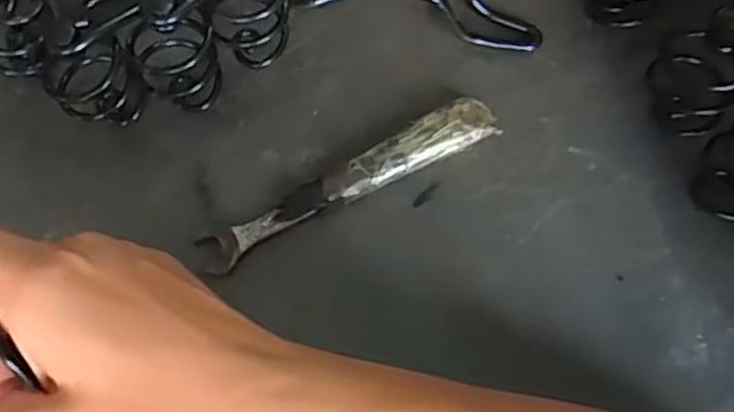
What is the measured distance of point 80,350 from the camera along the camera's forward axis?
20.9 centimetres

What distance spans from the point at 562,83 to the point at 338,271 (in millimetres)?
161

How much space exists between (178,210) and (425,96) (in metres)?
0.150

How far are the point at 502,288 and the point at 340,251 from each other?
0.085 meters

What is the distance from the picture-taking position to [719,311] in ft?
1.150

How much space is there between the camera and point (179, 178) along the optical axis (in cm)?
36.3

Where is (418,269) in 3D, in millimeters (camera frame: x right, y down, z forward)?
(26, 33, 359)

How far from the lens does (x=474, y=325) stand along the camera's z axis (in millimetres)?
349

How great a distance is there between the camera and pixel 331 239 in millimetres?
364

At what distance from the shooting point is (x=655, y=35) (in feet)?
1.224

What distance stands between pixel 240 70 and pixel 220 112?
2.7 cm

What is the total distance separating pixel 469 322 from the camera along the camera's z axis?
350 millimetres

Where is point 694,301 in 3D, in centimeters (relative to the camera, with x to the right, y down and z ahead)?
(16.2, 4.7, 35.2)

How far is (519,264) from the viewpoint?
35.4cm

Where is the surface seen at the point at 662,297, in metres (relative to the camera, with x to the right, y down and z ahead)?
(0.147, 0.045, 0.352)

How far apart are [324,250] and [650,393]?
0.174m

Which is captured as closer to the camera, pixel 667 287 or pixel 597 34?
pixel 667 287

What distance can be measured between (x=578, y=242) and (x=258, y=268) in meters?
0.166

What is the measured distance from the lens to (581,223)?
1.185 ft

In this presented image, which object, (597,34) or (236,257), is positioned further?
(597,34)
